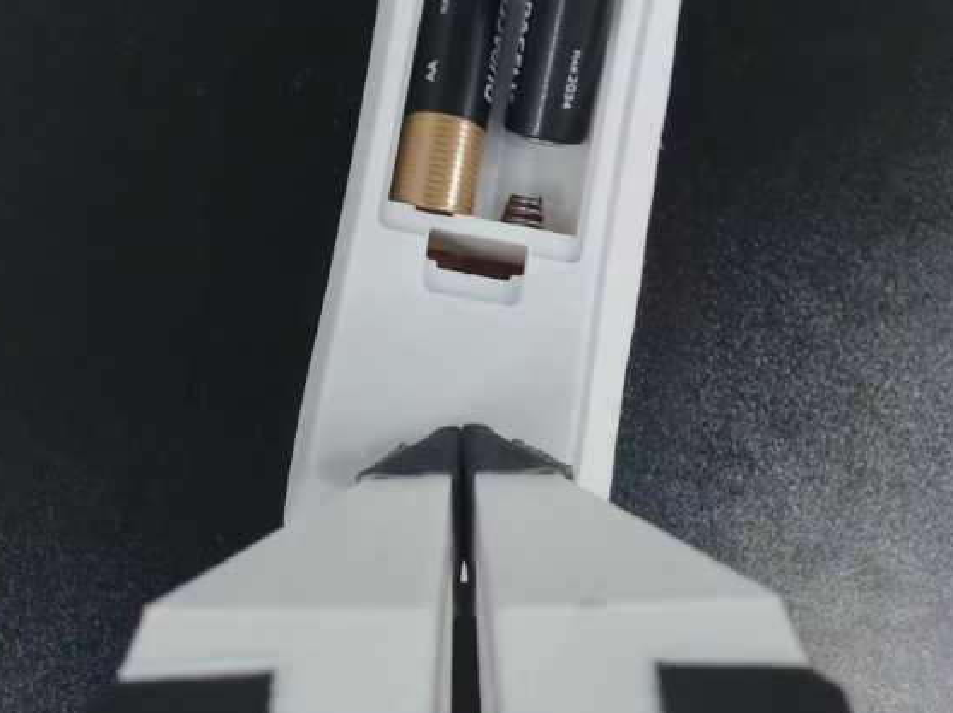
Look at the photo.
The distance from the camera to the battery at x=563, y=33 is 0.174 m.
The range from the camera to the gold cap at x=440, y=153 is 0.174 m.
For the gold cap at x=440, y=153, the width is 0.013 m.
